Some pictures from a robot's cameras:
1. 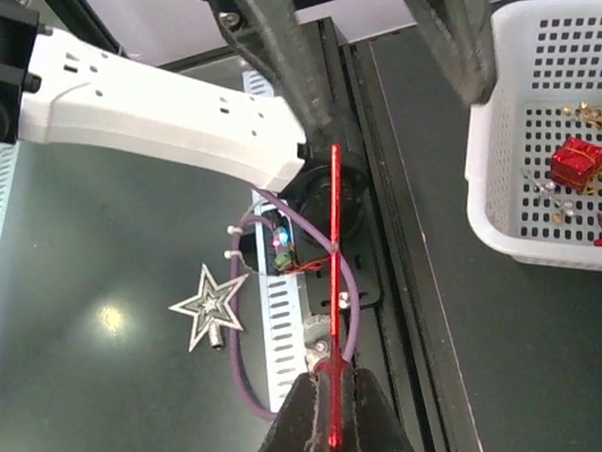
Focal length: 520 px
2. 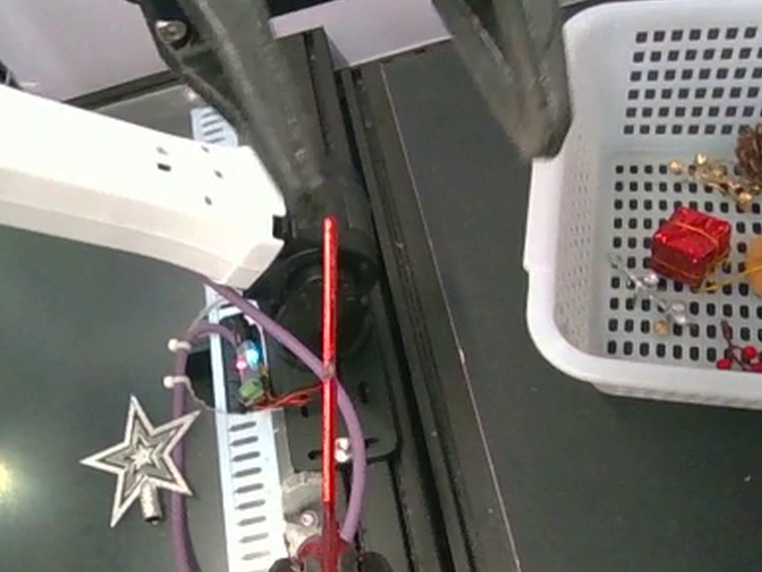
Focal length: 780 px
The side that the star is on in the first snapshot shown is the left.
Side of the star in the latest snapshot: left.
